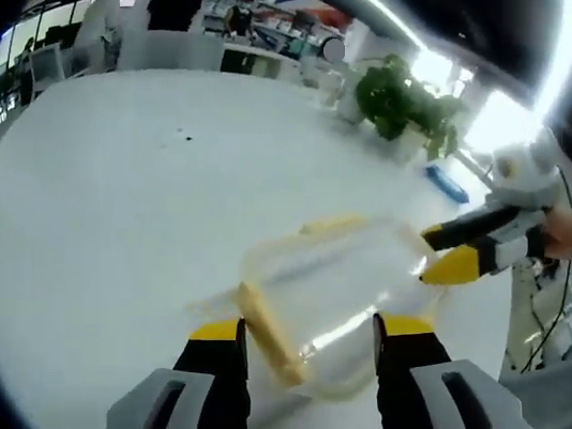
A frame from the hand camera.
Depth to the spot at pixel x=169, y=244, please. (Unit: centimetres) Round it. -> 20 cm.
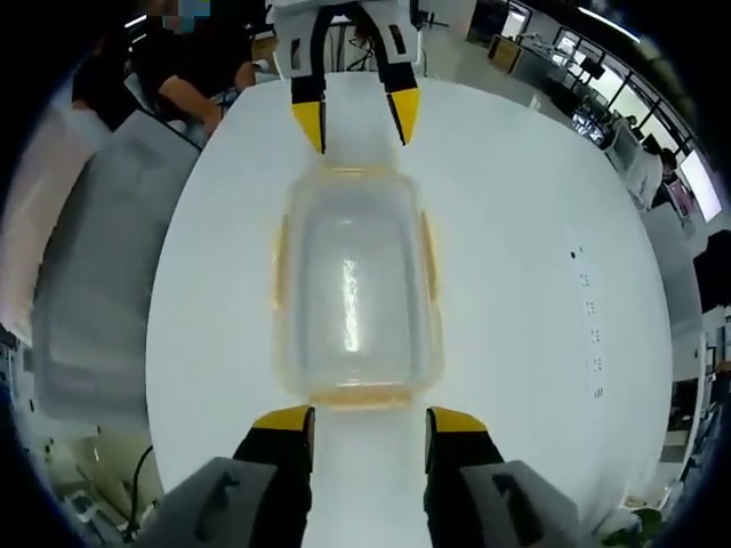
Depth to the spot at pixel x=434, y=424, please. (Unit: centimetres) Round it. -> 9 cm.
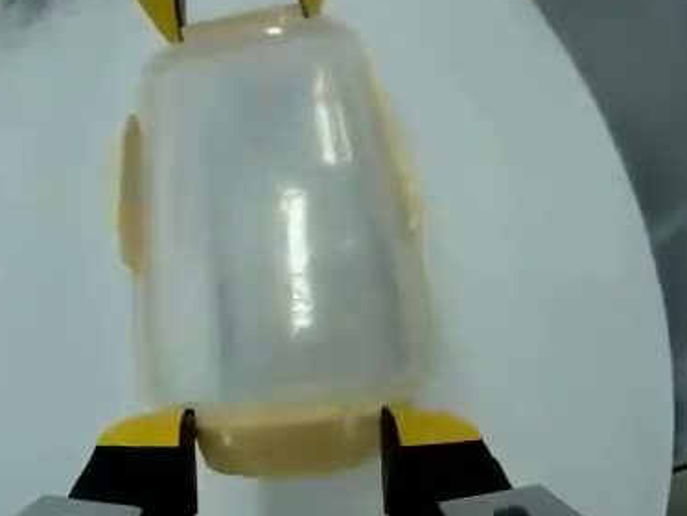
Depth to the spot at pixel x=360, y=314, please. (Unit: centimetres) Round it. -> 19 cm.
